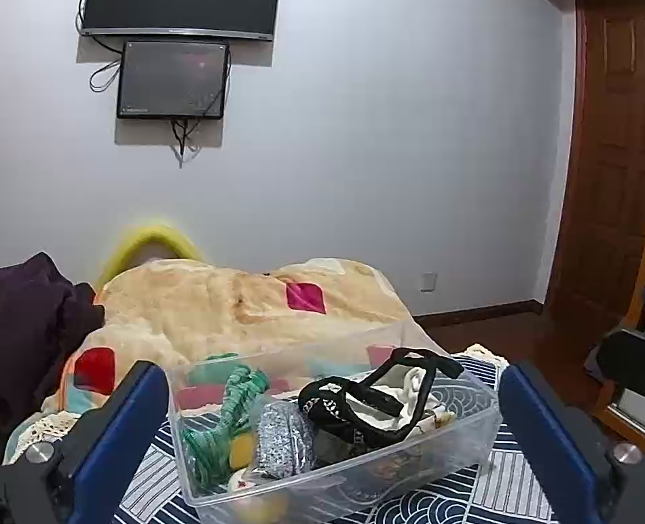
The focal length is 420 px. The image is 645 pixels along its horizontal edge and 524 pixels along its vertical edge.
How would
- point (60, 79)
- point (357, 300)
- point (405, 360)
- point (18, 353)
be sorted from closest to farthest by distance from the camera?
1. point (405, 360)
2. point (18, 353)
3. point (357, 300)
4. point (60, 79)

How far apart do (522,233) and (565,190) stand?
1.247 ft

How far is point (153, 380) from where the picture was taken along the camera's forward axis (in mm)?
105

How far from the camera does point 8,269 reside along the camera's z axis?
718 mm

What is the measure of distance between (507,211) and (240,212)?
1444mm

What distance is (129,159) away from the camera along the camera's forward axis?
142.5cm

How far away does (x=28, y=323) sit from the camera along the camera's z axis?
589 millimetres

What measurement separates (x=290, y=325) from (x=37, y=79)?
1355 mm

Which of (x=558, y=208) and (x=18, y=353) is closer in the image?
(x=18, y=353)

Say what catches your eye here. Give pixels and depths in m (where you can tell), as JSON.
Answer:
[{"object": "black strap", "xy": [375, 394], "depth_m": 0.317}, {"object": "dark purple garment", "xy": [22, 320], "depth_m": 0.591}, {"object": "clear plastic bin", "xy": [355, 479]}, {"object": "beige fleece blanket", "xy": [253, 306], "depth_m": 0.846}, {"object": "smaller screen", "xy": [173, 80], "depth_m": 1.325}, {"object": "grey sparkly pouch", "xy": [282, 438], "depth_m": 0.277}]

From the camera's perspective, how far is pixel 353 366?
0.438 meters

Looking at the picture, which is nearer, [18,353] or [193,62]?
[18,353]

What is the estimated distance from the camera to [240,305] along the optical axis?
84.1 centimetres

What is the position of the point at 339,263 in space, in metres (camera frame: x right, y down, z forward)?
(0.044, 0.002, 1.065)

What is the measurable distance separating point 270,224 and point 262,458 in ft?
4.859

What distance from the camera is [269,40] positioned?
1410mm

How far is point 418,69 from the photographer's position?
1.715 meters

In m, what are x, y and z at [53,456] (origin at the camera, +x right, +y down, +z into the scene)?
(-0.057, 0.042, 0.068)
